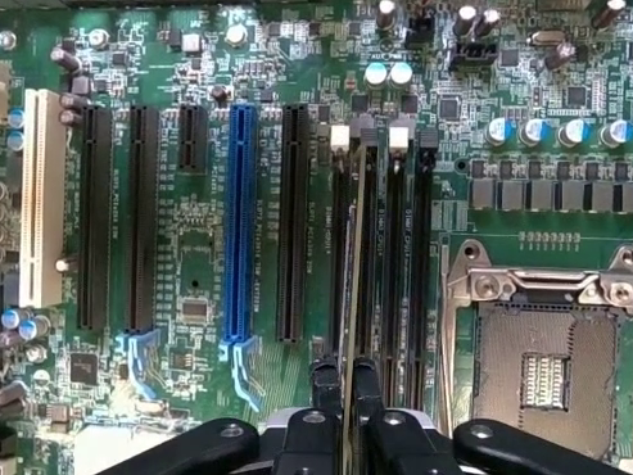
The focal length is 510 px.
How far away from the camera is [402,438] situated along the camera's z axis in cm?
10.3

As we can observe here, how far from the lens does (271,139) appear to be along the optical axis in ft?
0.652

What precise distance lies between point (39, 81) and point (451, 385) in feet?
0.679

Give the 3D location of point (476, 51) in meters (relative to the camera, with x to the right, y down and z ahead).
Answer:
(0.058, -0.067, 0.185)

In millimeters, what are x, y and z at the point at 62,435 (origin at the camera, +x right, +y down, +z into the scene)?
(-107, 84, 208)

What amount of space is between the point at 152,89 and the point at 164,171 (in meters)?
0.034

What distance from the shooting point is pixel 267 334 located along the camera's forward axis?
0.199 m

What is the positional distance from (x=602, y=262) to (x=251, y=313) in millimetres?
133

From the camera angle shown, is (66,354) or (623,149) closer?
(623,149)

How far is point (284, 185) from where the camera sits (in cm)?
18.8

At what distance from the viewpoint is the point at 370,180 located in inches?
7.51

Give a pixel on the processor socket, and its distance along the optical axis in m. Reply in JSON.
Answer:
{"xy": [554, 366], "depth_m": 0.187}

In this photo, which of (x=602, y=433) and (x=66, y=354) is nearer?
(x=602, y=433)

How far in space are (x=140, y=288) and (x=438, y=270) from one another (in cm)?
11.5

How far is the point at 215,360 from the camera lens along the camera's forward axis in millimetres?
201

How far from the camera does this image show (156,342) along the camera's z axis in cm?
20.2

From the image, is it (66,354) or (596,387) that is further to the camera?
(66,354)

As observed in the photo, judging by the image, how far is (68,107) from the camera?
195mm

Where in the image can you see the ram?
(357,245)
